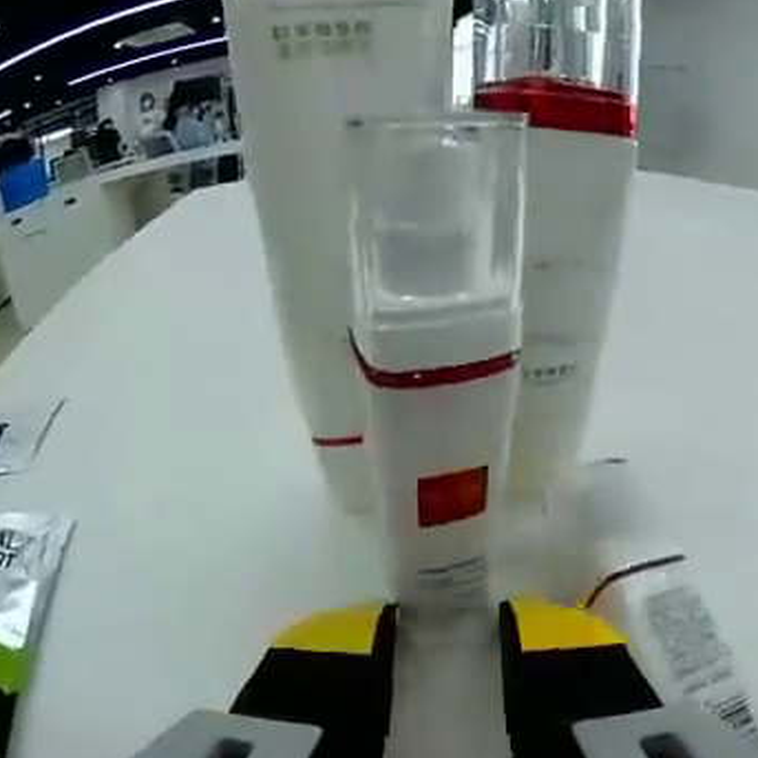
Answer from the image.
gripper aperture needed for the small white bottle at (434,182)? around 0.026 meters
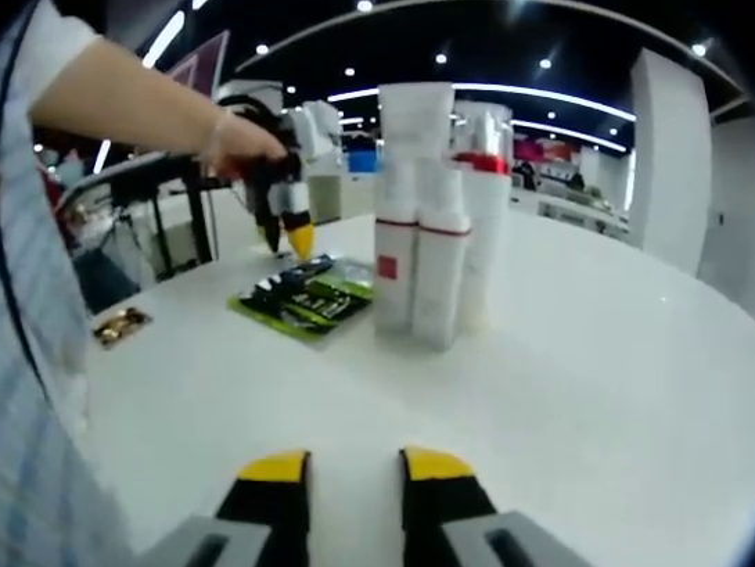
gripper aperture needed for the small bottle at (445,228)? around 0.027 meters
